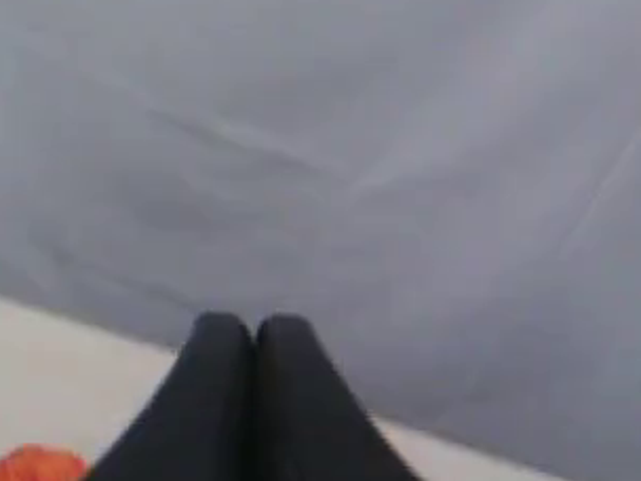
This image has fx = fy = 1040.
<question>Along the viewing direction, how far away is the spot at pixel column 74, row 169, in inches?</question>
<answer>46 in</answer>
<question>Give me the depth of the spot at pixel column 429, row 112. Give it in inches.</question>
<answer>40 in</answer>
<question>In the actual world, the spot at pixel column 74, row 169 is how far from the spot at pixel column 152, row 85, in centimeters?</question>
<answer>16 cm</answer>
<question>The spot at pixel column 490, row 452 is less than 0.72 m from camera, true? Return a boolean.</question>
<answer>False</answer>
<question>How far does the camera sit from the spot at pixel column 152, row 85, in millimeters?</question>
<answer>1074 mm</answer>
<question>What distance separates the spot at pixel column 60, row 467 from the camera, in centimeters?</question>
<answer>57 cm</answer>
